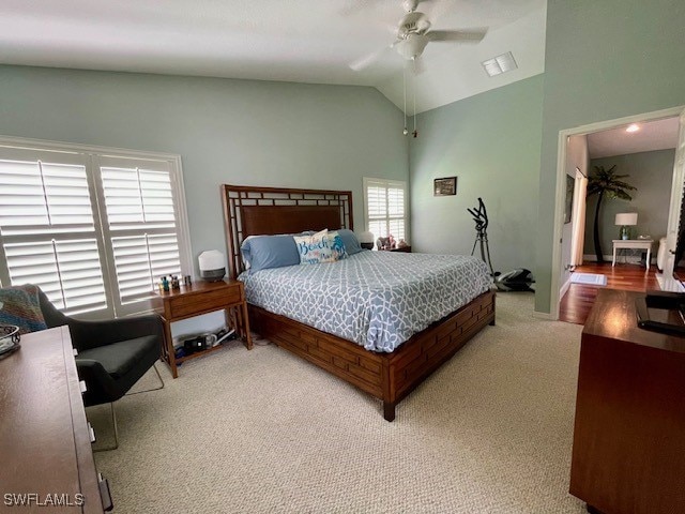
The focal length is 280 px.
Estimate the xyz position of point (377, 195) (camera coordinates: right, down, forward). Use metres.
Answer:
(0.63, -1.11, 5.13)

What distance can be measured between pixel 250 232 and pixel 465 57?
3.92m

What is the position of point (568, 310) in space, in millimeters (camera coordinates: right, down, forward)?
(3019, 706, 3785)

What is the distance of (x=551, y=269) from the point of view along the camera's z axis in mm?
3377

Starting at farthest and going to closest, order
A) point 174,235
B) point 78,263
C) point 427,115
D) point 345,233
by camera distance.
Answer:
point 427,115 > point 345,233 > point 174,235 > point 78,263

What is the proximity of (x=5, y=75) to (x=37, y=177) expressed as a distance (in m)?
0.74

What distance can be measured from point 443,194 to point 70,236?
17.4 feet

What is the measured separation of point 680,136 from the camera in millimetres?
2637

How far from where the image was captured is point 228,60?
2.82 metres

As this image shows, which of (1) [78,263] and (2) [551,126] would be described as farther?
(2) [551,126]

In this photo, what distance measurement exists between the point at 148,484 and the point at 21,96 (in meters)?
2.92

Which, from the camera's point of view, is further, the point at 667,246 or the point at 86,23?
the point at 667,246

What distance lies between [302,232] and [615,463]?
3320 mm

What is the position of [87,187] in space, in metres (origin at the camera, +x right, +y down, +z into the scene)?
(-2.25, -0.61, 2.51)

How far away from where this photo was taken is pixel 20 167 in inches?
87.4

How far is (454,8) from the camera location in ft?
8.77

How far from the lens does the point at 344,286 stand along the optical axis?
2.20 metres

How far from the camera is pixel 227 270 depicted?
11.3 feet

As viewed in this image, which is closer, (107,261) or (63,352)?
(63,352)

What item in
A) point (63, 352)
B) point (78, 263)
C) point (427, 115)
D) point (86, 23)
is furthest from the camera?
point (427, 115)

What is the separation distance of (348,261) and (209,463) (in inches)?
87.2

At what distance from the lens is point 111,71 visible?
255 centimetres

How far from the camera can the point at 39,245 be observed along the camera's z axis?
232cm
